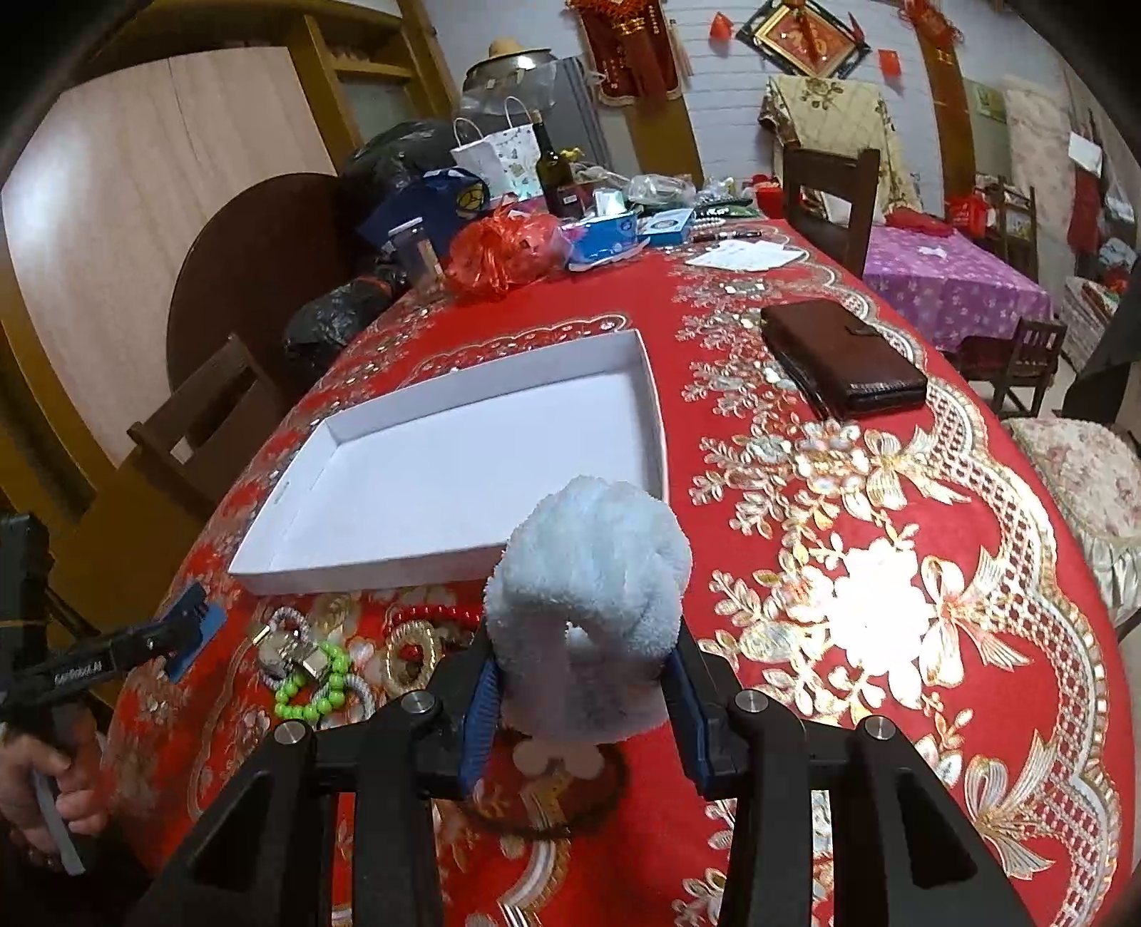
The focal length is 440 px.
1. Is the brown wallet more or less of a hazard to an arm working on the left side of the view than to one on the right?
less
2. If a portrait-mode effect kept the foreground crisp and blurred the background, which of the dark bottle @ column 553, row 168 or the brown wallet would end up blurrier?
the dark bottle
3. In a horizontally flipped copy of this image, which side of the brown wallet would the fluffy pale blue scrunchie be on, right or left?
right
